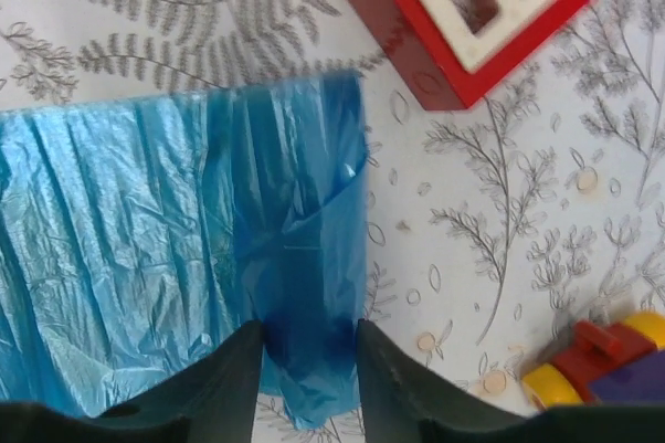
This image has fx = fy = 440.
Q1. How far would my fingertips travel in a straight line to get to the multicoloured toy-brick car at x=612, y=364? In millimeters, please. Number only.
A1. 121

